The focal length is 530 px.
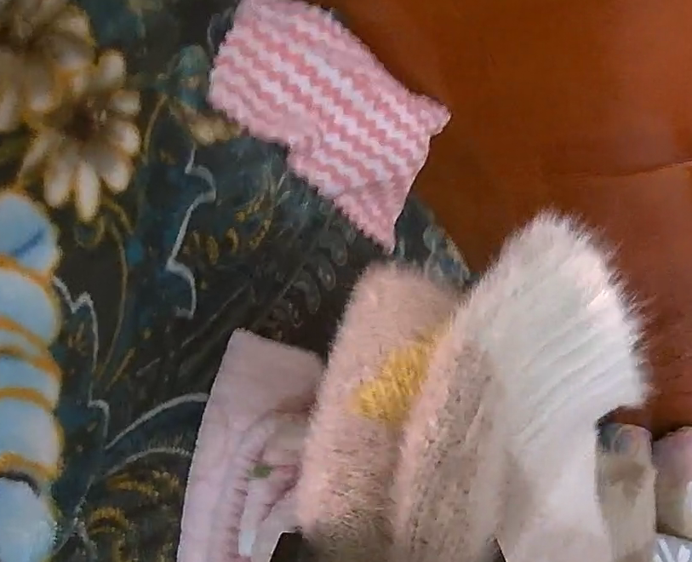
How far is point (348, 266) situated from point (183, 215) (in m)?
0.150

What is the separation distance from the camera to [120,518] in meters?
0.179

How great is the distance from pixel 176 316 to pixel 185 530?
9.7 cm

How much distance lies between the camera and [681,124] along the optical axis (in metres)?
0.386

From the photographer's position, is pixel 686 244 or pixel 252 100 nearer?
pixel 252 100

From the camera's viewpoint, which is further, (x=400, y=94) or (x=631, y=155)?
(x=631, y=155)

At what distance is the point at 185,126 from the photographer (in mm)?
252

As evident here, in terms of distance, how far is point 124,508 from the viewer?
0.598 feet

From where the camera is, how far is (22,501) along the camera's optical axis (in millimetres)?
146

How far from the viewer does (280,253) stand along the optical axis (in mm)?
306

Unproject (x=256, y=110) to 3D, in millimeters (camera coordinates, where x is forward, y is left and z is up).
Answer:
(295, 52, 103)

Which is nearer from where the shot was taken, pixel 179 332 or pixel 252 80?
pixel 179 332

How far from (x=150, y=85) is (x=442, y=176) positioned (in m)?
0.325

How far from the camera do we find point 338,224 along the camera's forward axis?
1.199 feet

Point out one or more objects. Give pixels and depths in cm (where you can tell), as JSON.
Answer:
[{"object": "wooden headboard", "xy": [669, 107], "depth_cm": 37.5}, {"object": "folded fuzzy sweater", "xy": [456, 422]}, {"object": "pink folded garment", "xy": [235, 474], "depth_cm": 21.9}, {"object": "pink striped cloth", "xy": [324, 124], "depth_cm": 33.6}]

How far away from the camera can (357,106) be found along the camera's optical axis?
353 millimetres

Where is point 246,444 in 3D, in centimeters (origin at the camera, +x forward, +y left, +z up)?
(22.5, 4.6, -7.3)

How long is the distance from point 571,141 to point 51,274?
423mm
